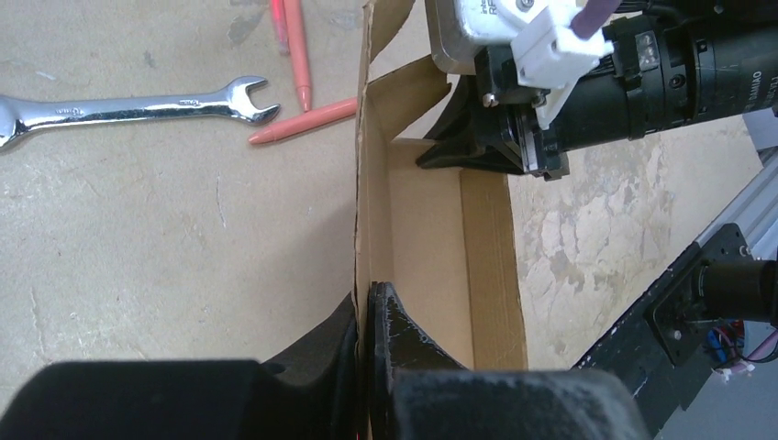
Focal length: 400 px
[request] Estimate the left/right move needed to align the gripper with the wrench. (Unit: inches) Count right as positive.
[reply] -7.6
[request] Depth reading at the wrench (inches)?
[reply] 8.5
